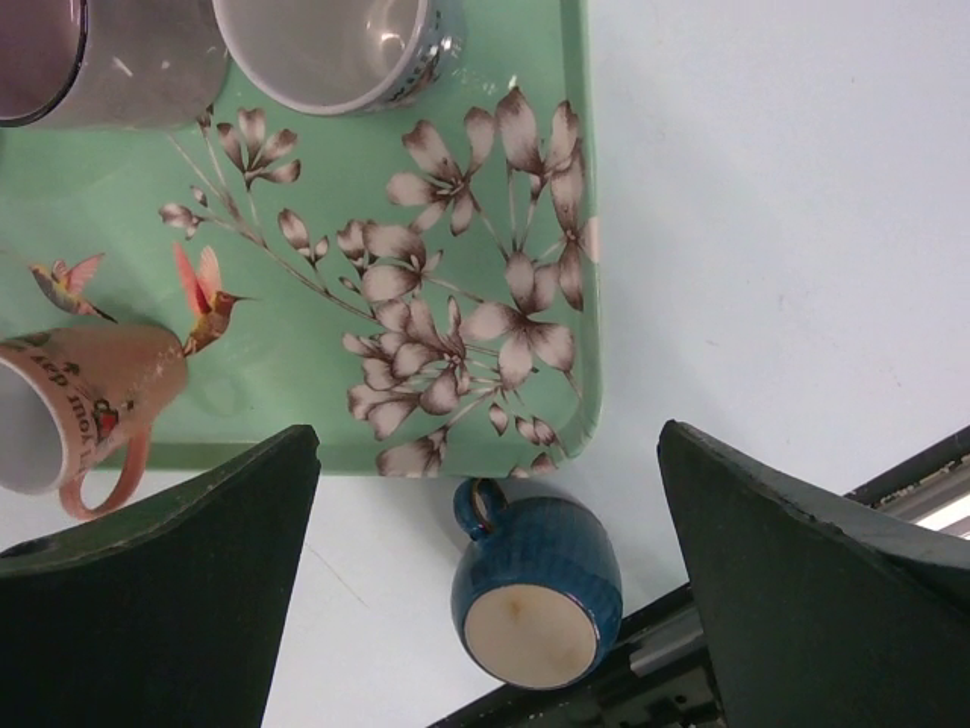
Prompt: If the gripper's fingertips can travel only 10 centimeters, is the green floral tray @ x=413, y=249 out of reach? True or false?
Response: True

Prompt: Can you tell if your hand is to the left of the mug @ x=537, y=599? True or false?
Response: True

Prompt: Should the mug @ x=537, y=599 go down or up in the frame in order to reach the green floral tray @ x=413, y=249?
Response: Up

